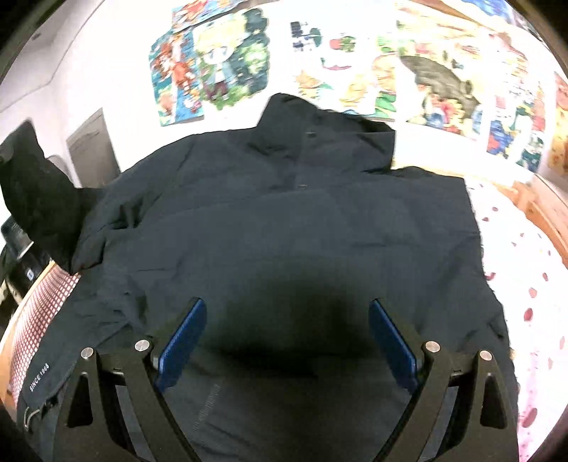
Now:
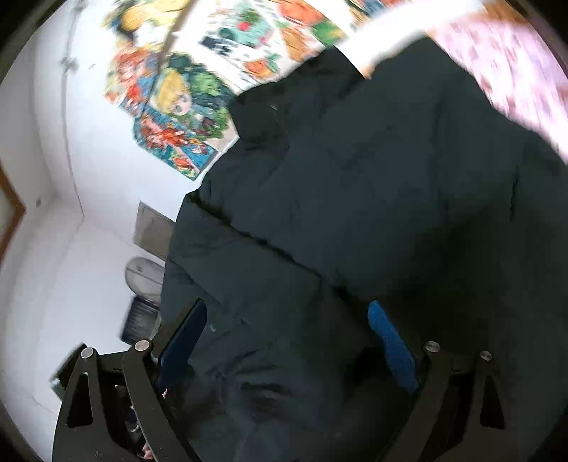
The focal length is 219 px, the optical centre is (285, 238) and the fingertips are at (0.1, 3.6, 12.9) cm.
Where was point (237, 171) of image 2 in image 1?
[233, 158]
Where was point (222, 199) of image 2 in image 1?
[200, 174]
